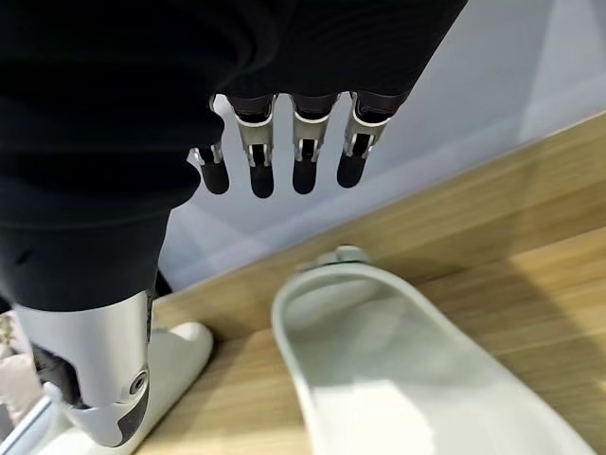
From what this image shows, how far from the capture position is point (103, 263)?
65mm

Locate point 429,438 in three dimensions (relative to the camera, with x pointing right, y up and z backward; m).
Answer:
(0.061, -0.085, -0.130)

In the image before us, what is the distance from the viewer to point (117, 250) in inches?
2.58

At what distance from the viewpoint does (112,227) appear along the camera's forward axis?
62 millimetres

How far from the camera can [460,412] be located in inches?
5.24

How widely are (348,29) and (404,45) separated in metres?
0.015

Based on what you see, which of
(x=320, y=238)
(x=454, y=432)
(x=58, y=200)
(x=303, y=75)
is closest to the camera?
(x=58, y=200)

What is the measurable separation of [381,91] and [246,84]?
0.123ft

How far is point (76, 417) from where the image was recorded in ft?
0.305

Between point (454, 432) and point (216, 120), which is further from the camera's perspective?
point (454, 432)

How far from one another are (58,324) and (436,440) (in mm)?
146

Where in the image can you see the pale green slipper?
(406, 360)

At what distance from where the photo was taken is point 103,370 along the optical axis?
3.16 inches

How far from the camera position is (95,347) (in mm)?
76

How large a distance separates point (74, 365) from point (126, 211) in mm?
48

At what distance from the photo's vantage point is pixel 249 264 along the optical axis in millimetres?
330

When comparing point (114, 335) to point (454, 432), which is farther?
point (454, 432)

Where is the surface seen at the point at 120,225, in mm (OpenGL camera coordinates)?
(-35, 4, -63)
